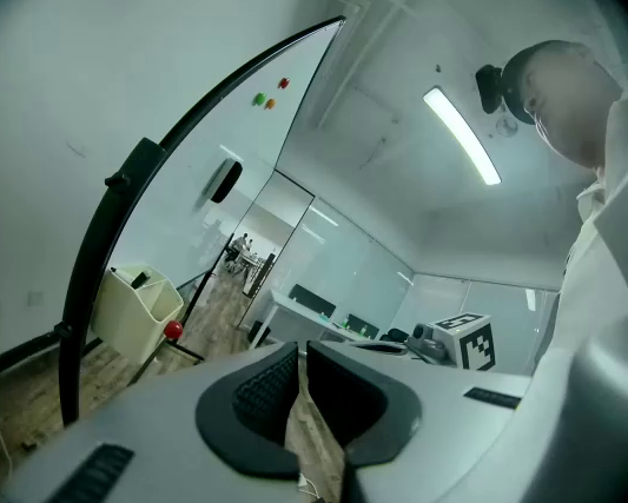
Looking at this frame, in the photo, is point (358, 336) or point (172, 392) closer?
point (172, 392)

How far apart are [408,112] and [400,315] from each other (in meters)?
3.09

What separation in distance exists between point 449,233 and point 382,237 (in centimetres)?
129.5

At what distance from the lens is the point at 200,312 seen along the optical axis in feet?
6.63

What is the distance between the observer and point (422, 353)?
0.19m

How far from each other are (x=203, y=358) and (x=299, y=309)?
4.166 ft

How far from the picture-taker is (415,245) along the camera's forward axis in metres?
3.11

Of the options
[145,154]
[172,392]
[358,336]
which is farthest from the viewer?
[358,336]

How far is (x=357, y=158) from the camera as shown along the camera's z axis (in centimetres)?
283.6

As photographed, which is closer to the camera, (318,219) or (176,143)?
(176,143)

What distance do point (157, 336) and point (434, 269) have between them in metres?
3.48

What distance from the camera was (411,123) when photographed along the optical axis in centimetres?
190.4

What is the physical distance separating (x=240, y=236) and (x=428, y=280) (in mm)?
3266

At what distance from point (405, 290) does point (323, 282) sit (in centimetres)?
161.7

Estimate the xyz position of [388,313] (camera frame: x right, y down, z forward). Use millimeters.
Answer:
(1320, 1088, 2938)

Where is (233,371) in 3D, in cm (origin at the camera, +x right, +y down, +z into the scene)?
(-3.7, 5.7, 6.9)

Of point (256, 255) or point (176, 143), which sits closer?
point (176, 143)

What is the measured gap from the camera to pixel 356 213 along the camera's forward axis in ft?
9.21

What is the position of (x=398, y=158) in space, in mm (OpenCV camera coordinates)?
(1366, -1482, 2560)

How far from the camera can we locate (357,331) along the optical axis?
2.70 m

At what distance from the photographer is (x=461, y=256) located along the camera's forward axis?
96.52 inches

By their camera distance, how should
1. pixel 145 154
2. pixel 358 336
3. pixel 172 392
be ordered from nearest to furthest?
pixel 172 392
pixel 145 154
pixel 358 336

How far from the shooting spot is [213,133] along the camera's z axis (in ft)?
0.84
